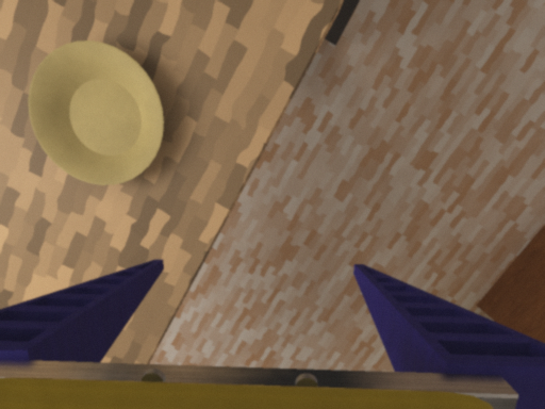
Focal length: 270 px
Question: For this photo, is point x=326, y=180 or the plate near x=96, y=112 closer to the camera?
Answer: plate near x=96, y=112

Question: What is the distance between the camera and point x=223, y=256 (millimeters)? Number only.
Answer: 1301

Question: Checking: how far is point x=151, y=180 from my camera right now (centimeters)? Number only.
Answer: 33.0

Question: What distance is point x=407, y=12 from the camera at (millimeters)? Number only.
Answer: 1040

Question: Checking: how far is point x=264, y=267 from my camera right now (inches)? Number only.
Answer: 51.4

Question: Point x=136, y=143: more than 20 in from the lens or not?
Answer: no

